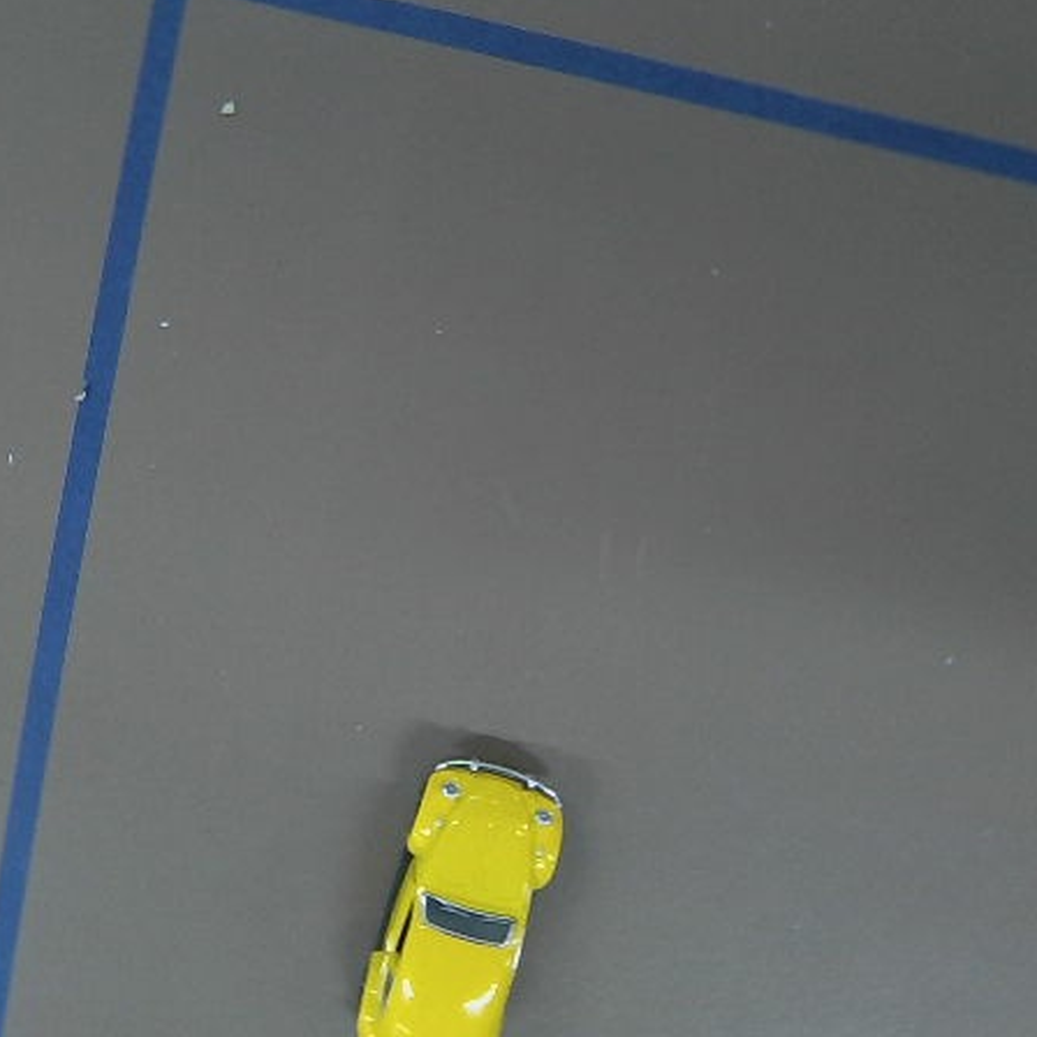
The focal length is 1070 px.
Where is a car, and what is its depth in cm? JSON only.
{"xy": [484, 841], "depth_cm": 33.8}
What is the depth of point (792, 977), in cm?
37.3
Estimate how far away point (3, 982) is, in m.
0.377
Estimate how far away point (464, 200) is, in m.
0.340
